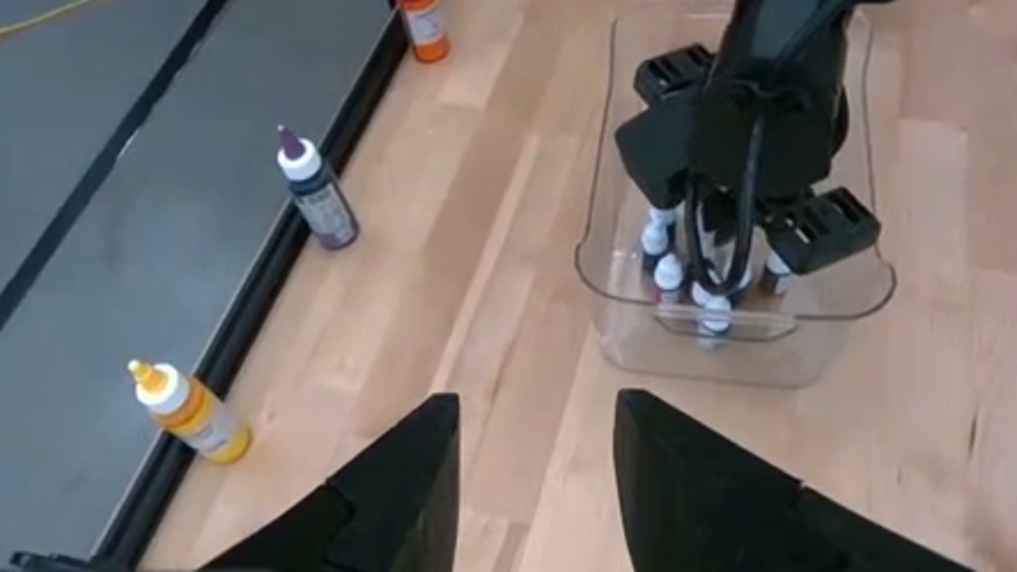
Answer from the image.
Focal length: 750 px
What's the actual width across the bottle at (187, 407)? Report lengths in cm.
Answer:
A grasp on the bottle at (187, 407) requires a jaw opening of about 3.5 cm.
